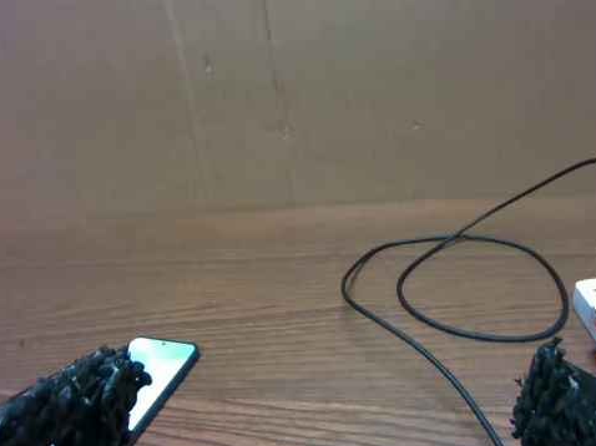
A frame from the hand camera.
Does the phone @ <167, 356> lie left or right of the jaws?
left

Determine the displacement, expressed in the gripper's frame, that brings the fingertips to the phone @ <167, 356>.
left by 0.147 m, then down by 0.186 m, then forward by 0.203 m

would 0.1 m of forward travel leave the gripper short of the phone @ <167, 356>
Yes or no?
yes

